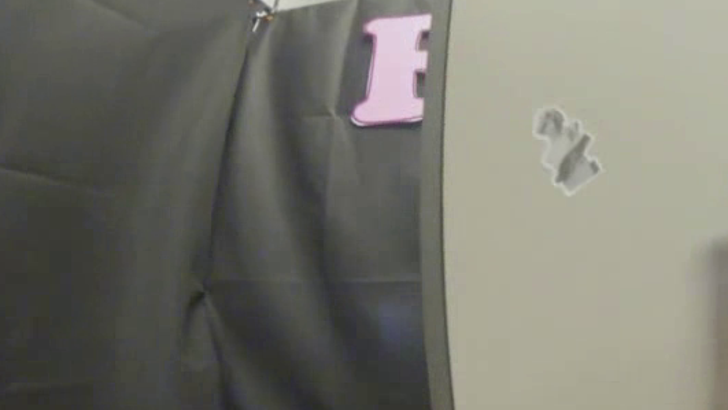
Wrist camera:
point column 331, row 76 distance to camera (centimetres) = 115.2
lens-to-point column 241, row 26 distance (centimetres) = 120.9
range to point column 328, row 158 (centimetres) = 109.5
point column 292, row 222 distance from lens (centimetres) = 107.2
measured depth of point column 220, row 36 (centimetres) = 113.4
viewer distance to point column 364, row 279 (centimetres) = 100.7
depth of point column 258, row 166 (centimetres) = 112.5
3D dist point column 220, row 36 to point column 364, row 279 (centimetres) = 85.1
